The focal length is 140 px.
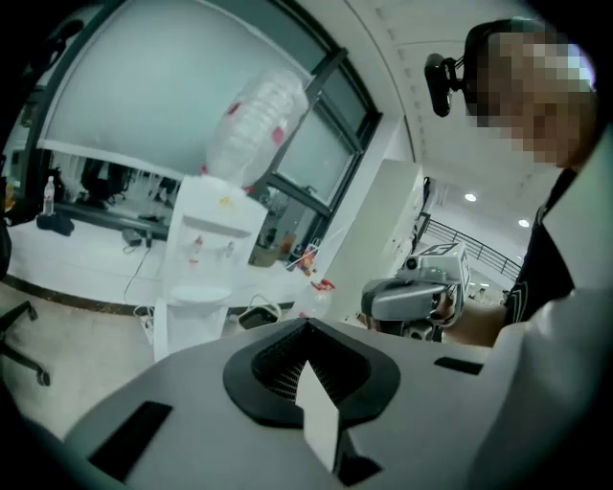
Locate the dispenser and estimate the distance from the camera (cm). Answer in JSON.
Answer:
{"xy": [203, 272], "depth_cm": 48.3}

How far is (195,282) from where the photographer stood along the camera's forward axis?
474mm

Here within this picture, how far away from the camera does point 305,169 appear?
1.25 m

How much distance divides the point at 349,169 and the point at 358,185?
230mm

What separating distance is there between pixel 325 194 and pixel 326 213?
220 mm

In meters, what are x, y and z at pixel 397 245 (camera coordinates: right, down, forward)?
(1.038, -0.001, 1.463)

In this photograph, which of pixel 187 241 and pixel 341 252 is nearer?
pixel 187 241

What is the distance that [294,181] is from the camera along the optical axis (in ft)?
4.02

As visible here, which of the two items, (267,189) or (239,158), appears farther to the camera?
(267,189)

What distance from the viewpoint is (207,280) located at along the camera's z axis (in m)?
0.51

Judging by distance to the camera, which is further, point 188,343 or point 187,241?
point 188,343

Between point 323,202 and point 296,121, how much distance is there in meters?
1.10

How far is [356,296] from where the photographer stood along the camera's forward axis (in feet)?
4.38

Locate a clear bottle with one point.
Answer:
(254, 119)

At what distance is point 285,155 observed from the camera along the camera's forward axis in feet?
3.51

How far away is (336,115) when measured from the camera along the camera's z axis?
1048mm

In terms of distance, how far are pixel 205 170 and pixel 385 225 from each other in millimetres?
1407

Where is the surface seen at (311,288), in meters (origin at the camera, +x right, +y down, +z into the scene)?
(0.053, 0.335, 1.089)

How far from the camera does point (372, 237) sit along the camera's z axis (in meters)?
1.33
